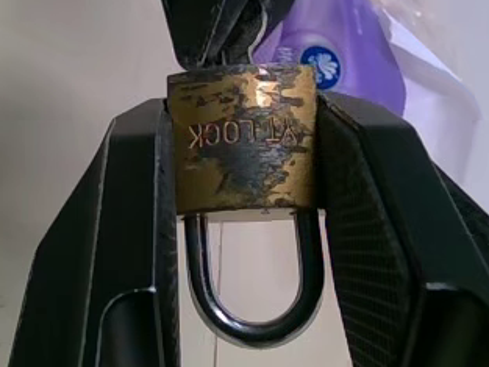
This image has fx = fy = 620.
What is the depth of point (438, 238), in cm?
6.3
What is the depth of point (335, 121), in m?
0.089
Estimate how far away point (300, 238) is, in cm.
9.5
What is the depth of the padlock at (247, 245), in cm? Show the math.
Real size ~ 4.3 cm
Endpoints: (240, 66), (252, 345)
Apparent size = sqrt((252 - 240)**2 + (345 - 66)**2) = 279 px
Distance from the camera = focal length * real size / apparent size = 620 * 4.3 / 279 = 9.6 cm
